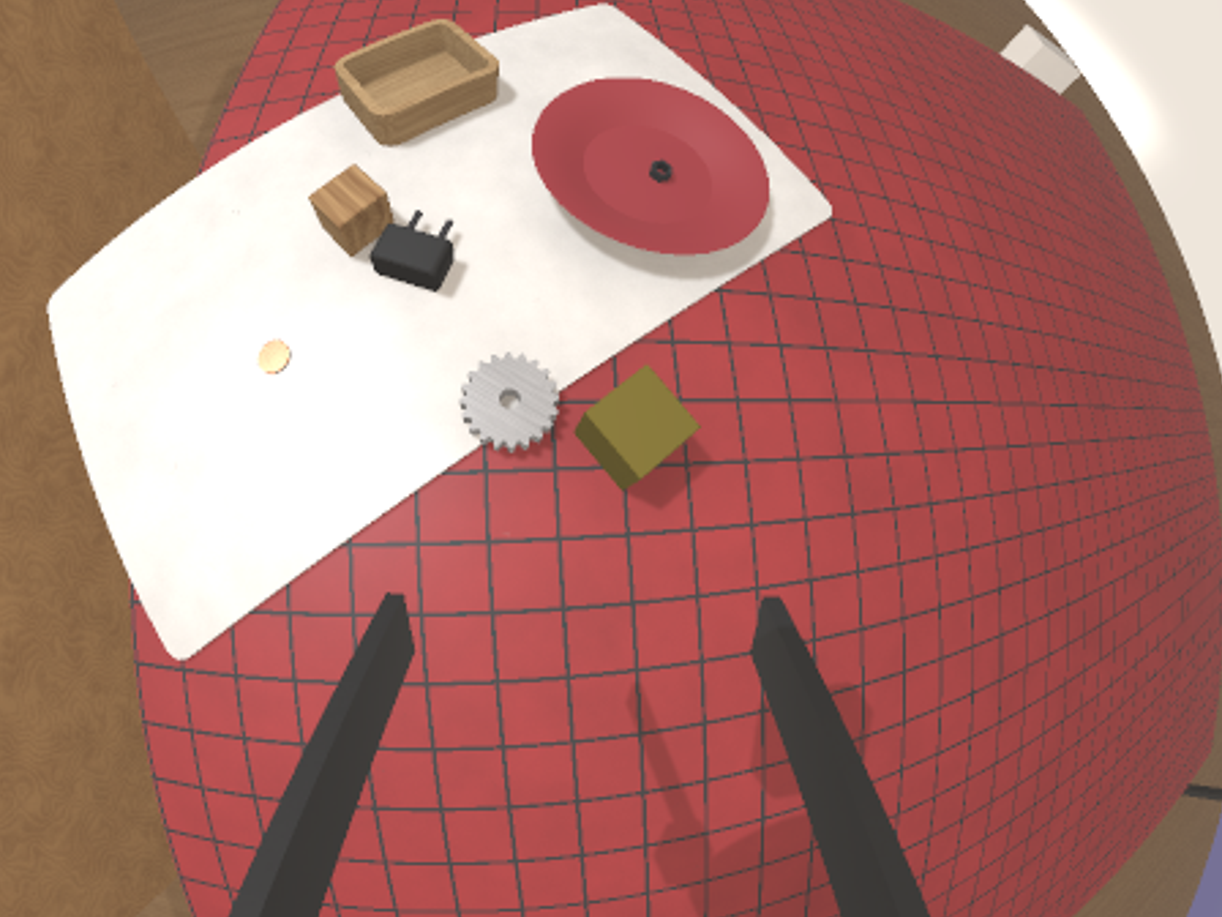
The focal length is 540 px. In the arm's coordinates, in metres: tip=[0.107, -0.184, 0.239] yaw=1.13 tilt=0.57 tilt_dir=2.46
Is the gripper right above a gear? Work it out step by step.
Gear: at (500, 386)
Where the gripper would land: (531, 586)
Offset right in the picture ≈ -0.018 m
Offset up in the picture ≈ 0.094 m
Picture right, in the arm's axes = (cos(yaw), sin(yaw)) = (cos(1.13), sin(1.13)) = (0.427, 0.904)
Picture up, in the arm's axes = (-sin(yaw), cos(yaw)) = (-0.904, 0.427)
Move = offset right × picture right + offset up × picture up = -0.018 × (0.427, 0.904) + 0.094 × (-0.904, 0.427) = (-0.093, 0.024) m
Goal = tip + move = (0.107, -0.184) + (-0.093, 0.024) = (0.014, -0.160) m
Length of the move = √((-0.093)² + 0.024²) = 0.096 m
Lined up (within 0.02 m)? 0.096 ≥ 0.02, so no
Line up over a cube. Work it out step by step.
Cube: at (353, 208)
Where the gripper would land: (531, 586)
Offset right in the picture ≈ -0.101 m
Offset up in the picture ≈ 0.182 m
Picture right, in the arm's axes = (cos(yaw), sin(yaw)) = (cos(1.13), sin(1.13)) = (0.427, 0.904)
Picture up, in the arm's axes = (-sin(yaw), cos(yaw)) = (-0.904, 0.427)
Move = offset right × picture right + offset up × picture up = -0.101 × (0.427, 0.904) + 0.182 × (-0.904, 0.427) = (-0.208, -0.014) m
Goal = tip + move = (0.107, -0.184) + (-0.208, -0.014) = (-0.101, -0.198) m
Length of the move = √((-0.208)² + (-0.014)²) = 0.208 m
Lined up before the move (within 0.02 m)? 0.208 ≥ 0.02, so no
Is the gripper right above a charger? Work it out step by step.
Charger: at (413, 255)
Where the gripper would land: (531, 586)
Offset right in the picture ≈ -0.067 m
Offset up in the picture ≈ 0.160 m
Picture right, in the arm's axes = (cos(yaw), sin(yaw)) = (cos(1.13), sin(1.13)) = (0.427, 0.904)
Picture up, in the arm's axes = (-sin(yaw), cos(yaw)) = (-0.904, 0.427)
Move = offset right × picture right + offset up × picture up = -0.067 × (0.427, 0.904) + 0.160 × (-0.904, 0.427) = (-0.173, 0.008) m
Goal = tip + move = (0.107, -0.184) + (-0.173, 0.008) = (-0.066, -0.176) m
Length of the move = √((-0.173)² + 0.008²) = 0.173 m
Lined up (within 0.02 m)? 0.173 ≥ 0.02, so no
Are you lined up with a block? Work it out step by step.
Block: at (634, 427)
Where the gripper would land: (531, 586)
Offset right in the picture ≈ 0.041 m
Offset up in the picture ≈ 0.071 m
Picture right, in the arm's axes = (cos(yaw), sin(yaw)) = (cos(1.13), sin(1.13)) = (0.427, 0.904)
Picture up, in the arm's axes = (-sin(yaw), cos(yaw)) = (-0.904, 0.427)
Move = offset right × picture right + offset up × picture up = 0.041 × (0.427, 0.904) + 0.071 × (-0.904, 0.427) = (-0.047, 0.067) m
Goal = tip + move = (0.107, -0.184) + (-0.047, 0.067) = (0.060, -0.117) m
Length of the move = √((-0.047)² + 0.067²) = 0.082 m
Lined up (within 0.02 m)? 0.082 ≥ 0.02, so no
